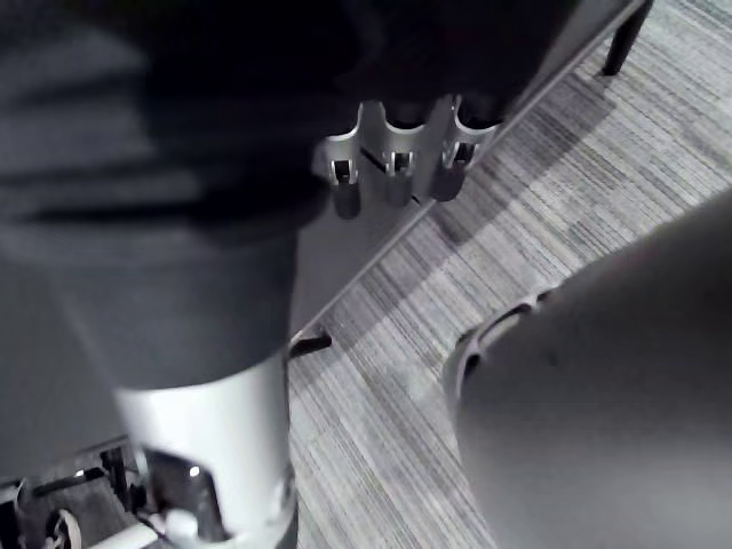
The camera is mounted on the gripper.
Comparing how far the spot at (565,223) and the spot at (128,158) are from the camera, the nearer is the spot at (128,158).
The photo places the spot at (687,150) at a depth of 49.4 centimetres.
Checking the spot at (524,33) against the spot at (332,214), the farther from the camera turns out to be the spot at (332,214).
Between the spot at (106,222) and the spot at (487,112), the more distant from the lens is the spot at (487,112).
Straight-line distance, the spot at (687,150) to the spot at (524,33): 64.1 centimetres.
